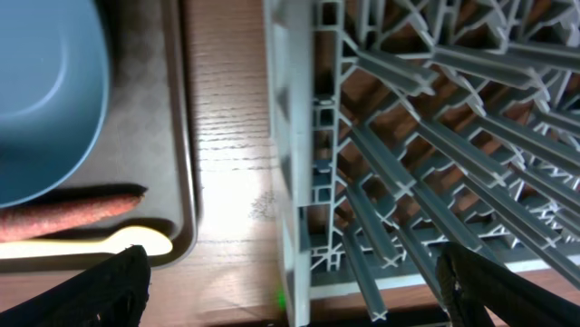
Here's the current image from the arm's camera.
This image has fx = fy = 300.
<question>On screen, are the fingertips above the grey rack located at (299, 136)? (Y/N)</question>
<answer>N</answer>
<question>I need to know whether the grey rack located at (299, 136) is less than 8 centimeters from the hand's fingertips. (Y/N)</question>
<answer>Y</answer>
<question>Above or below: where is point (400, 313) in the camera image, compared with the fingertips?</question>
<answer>below</answer>
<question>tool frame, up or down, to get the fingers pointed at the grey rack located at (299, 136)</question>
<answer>up</answer>
